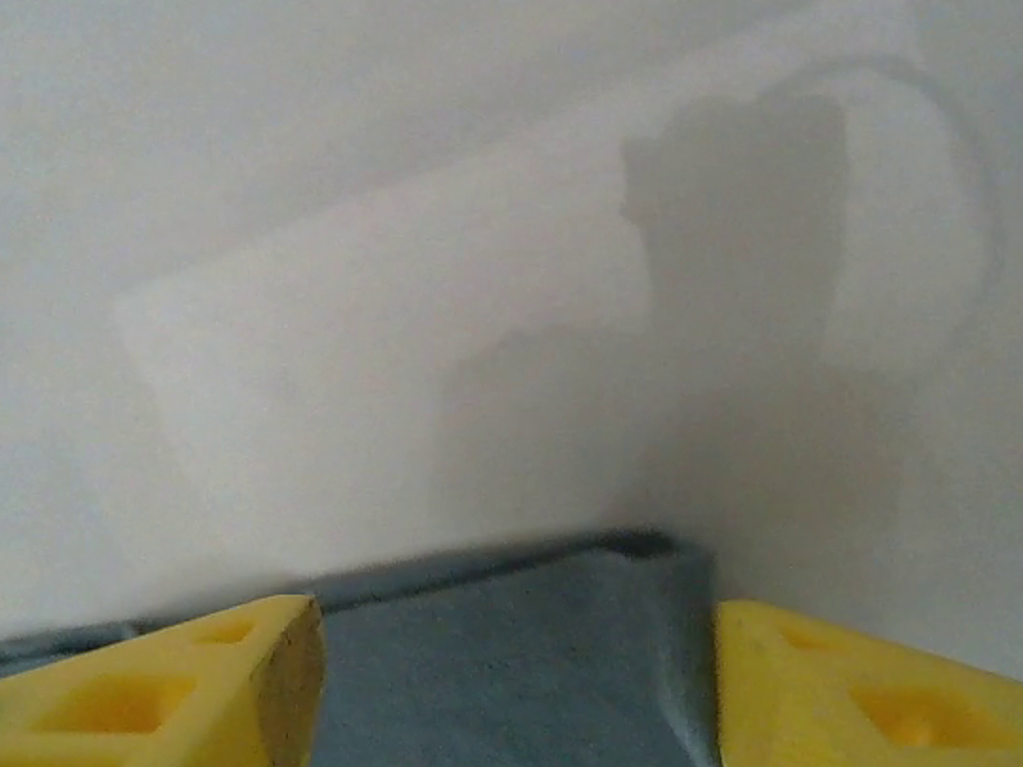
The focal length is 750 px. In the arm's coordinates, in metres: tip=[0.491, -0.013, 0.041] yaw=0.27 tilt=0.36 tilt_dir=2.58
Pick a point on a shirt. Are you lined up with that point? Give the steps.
Shirt: pixel (510, 671)
Going straight down, the gripper lands at: (546, 569)
Error right in the picture ≈ -0.006 m
Error up in the picture ≈ -0.017 m
Picture right, in the arm's axes = (cos(yaw), sin(yaw)) = (cos(0.27), sin(0.27)) = (0.964, 0.267)
Picture up, in the arm's axes = (-sin(yaw), cos(yaw)) = (-0.267, 0.964)
Move = error right × picture right + error up × picture up = -0.006 × (0.964, 0.267) + (-0.017) × (-0.267, 0.964) = (-0.001, -0.018) m
Goal = tip + move = (0.491, -0.013) + (-0.001, -0.018) = (0.490, -0.031) m
Length of the move = √((-0.001)² + (-0.018)²) = 0.018 m
Lined up (within 0.02 m)? 0.018 < 0.02, so yes
